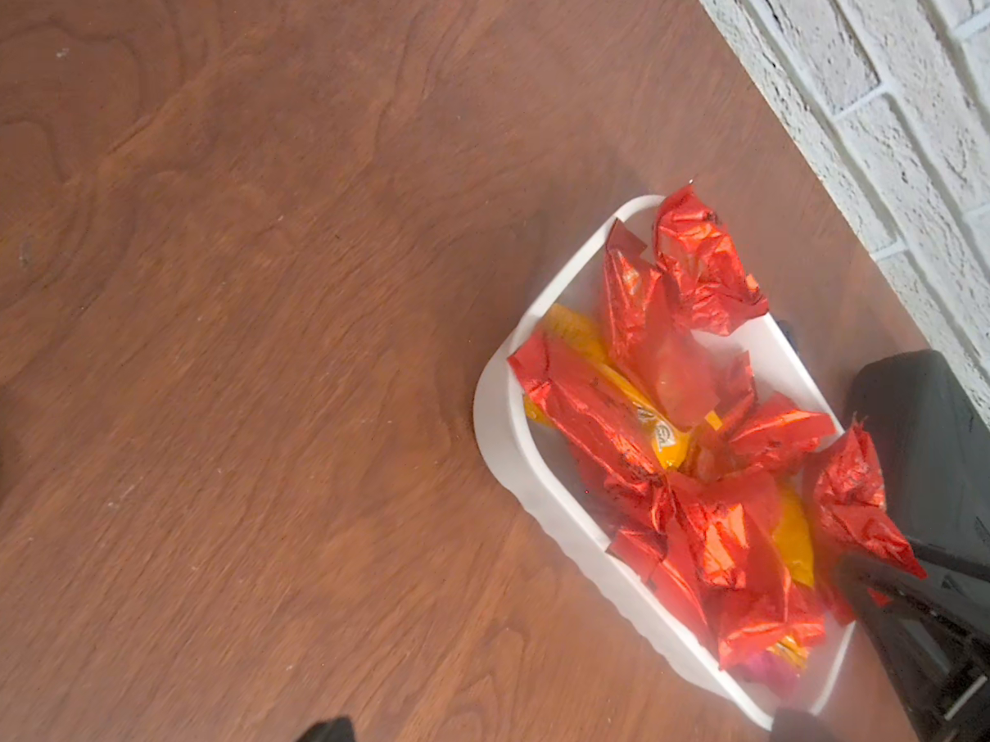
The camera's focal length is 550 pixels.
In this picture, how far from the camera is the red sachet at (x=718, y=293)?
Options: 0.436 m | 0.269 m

0.269 m

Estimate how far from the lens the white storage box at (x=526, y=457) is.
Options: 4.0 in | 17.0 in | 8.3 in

8.3 in

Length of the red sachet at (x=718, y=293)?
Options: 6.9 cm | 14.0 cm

6.9 cm

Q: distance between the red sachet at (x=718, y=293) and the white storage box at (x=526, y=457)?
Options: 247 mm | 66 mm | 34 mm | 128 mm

128 mm

